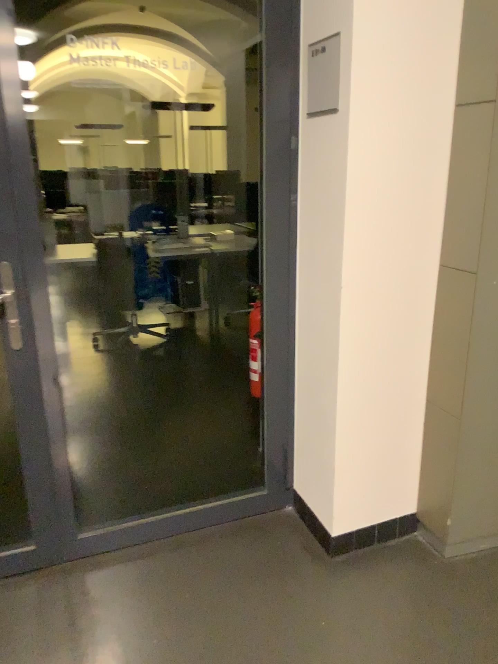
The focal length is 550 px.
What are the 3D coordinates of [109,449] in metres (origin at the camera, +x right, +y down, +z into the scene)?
(-0.72, 0.65, 2.86)

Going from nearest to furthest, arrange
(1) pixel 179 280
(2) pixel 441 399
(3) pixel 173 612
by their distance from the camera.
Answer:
(3) pixel 173 612 < (2) pixel 441 399 < (1) pixel 179 280

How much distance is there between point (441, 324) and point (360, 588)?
0.96 metres

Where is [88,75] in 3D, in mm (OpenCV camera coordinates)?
(-495, -773, 1699)

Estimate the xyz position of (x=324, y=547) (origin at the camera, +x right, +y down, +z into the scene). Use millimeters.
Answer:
(289, 843, 2076)

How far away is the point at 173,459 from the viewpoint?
2758 millimetres

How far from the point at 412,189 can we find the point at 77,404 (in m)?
2.44

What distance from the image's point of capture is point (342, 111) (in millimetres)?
1662

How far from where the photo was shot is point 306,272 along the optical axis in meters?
1.99

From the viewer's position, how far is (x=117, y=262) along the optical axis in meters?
4.34

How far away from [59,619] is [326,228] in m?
1.56

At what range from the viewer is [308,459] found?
7.11ft

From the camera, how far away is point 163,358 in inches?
161

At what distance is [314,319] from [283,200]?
47 cm

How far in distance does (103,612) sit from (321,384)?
3.49ft

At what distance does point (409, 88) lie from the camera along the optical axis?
5.53 feet

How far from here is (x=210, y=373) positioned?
3.81 metres

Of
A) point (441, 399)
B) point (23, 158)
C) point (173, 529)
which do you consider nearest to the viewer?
point (23, 158)

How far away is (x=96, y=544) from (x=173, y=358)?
2.08m

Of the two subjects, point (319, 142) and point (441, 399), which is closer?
point (319, 142)

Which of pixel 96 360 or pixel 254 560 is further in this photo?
pixel 96 360

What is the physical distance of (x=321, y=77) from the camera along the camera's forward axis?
1.75 m

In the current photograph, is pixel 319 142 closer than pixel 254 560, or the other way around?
pixel 319 142
